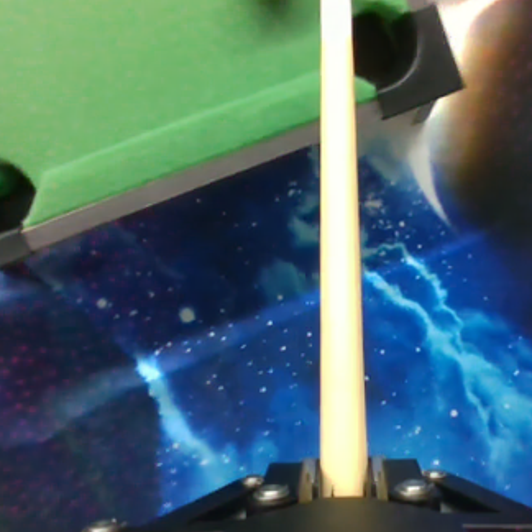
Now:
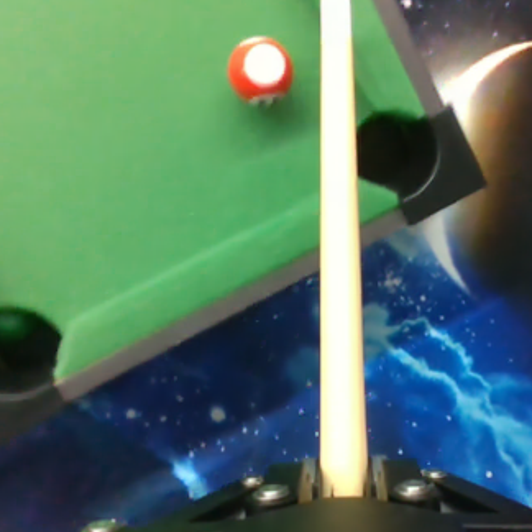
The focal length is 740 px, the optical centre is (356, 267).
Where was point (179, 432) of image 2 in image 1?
[147, 327]
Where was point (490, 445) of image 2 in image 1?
[457, 383]
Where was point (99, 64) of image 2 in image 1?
out of view
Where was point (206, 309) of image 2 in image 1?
[176, 175]
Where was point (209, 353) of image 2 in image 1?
[185, 252]
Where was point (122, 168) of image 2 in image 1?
[112, 34]
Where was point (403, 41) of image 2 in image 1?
out of view
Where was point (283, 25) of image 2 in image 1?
out of view
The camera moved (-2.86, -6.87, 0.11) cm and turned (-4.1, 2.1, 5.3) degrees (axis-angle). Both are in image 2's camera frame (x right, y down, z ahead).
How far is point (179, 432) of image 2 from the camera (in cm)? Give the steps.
In image 1: (147, 327)
Lens distortion: small
With the camera's turn undone = (147, 327) rotated by (4.1, -2.1, -5.3) degrees = (122, 295)
Parallax in y = 295 − 432 = -137 px
Pixels from centre = 295 − 267 = 28 px
Depth = (focal length × move down − pixels from centre × move ahead) ÷ parallax = (740 × (-6.87) − 28 × 0.11) ÷ (-137) = (-5083.8 − 3.08) ÷ (-137) = -5086.88 ÷ (-137) = 37.1 cm
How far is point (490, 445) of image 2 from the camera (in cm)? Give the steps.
In image 1: (457, 383)
Lens distortion: small
With the camera's turn undone = (457, 383) rotated by (4.1, -2.1, -5.3) degrees = (437, 321)
Parallax in y = 321 − 445 = -124 px
Pixels from centre = 321 − 267 = 54 px
Depth = (focal length × move down − pixels from centre × move ahead) ÷ parallax = (740 × (-6.87) − 54 × 0.11) ÷ (-124) = (-5083.8 − 5.94) ÷ (-124) = -5089.74 ÷ (-124) = 41.0 cm
